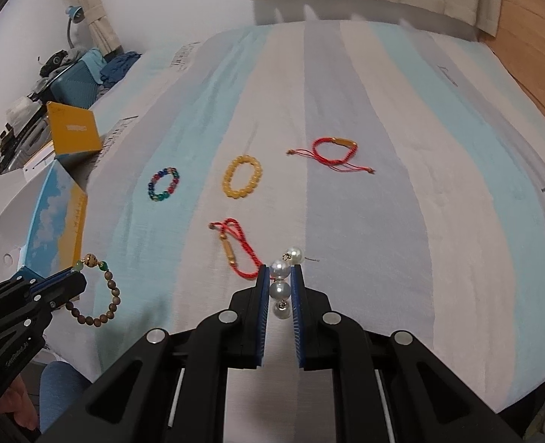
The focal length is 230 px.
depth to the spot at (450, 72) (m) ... 0.488
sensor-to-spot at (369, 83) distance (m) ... 0.455
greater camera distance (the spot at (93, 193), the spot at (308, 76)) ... spot at (308, 76)
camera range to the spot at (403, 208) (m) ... 0.260
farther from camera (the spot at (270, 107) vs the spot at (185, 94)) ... spot at (185, 94)
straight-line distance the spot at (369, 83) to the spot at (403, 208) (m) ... 0.378
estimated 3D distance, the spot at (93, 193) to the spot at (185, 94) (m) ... 0.370
